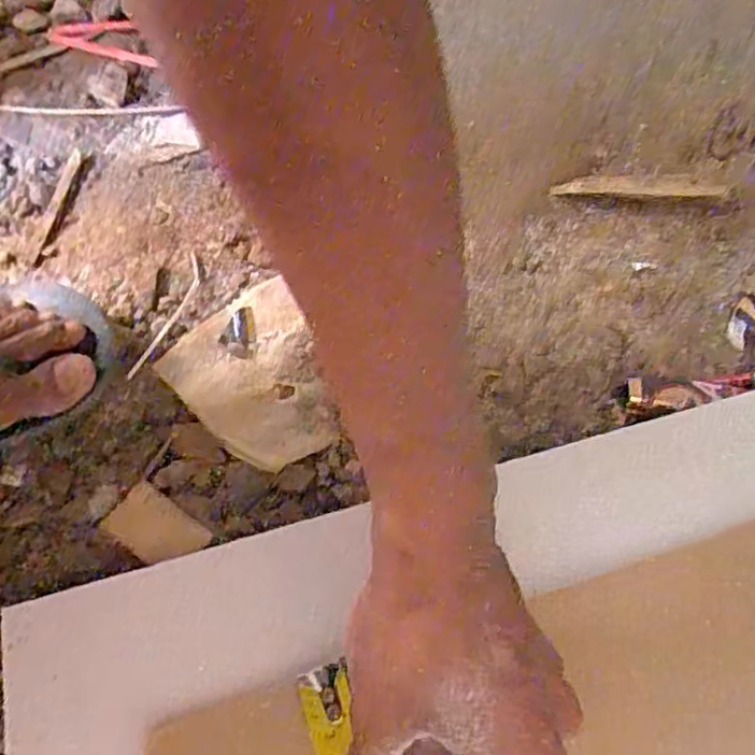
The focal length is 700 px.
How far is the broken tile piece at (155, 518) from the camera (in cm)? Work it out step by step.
Opposite edges: (130, 490), (204, 548)
Physical size ≈ 5.2 cm
Size in pixels = sqrt((204 - 130)^2 + (548 - 490)^2) = 94 px
Distance = focal length * physical size / size in pixels = 700 * 5.2 / 94 = 38.7 cm
